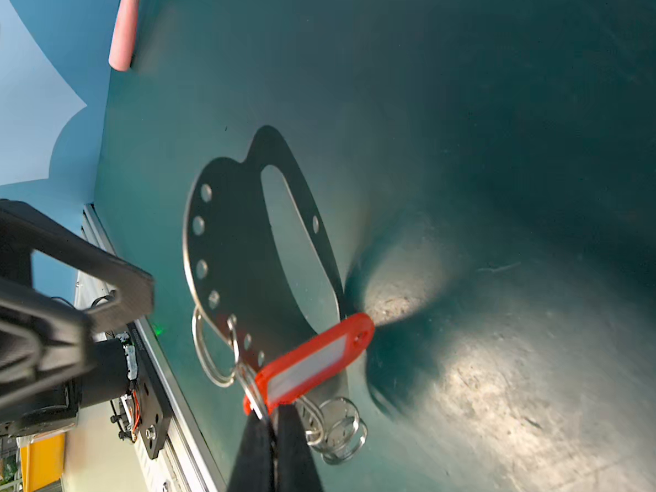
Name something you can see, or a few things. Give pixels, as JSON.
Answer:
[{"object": "red tag", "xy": [315, 361]}]

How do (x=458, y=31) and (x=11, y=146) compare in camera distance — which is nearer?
(x=458, y=31)

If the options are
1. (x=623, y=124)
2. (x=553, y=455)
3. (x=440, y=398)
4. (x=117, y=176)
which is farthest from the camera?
(x=117, y=176)

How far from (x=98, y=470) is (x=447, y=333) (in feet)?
2.03

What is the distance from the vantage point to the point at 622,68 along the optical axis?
13.0cm

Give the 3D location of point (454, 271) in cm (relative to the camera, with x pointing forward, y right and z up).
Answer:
(16.9, 5.2, -0.9)

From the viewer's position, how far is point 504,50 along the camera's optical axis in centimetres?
15.1

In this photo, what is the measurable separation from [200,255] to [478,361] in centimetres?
12.0

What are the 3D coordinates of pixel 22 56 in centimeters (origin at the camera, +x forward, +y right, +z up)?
(43.4, -42.4, 24.5)

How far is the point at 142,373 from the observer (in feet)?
1.31

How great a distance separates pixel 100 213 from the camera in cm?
53.3

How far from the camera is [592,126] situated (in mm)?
136

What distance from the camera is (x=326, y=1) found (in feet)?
0.68

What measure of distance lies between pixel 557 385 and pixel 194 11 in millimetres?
353

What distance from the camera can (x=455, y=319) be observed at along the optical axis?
6.73 inches

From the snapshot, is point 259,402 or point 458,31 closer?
point 259,402

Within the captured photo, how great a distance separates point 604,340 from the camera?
0.14 metres

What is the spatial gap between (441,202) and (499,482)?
0.343 ft
